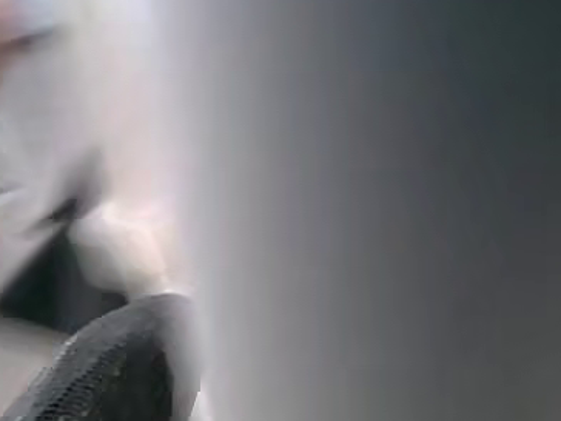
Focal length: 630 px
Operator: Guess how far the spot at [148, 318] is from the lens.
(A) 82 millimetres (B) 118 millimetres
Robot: (A)
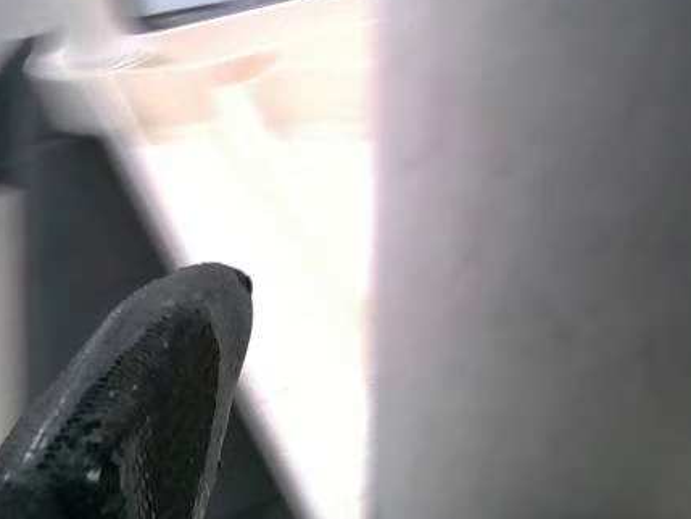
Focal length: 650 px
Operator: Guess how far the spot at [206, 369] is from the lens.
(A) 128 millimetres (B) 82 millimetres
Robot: (B)
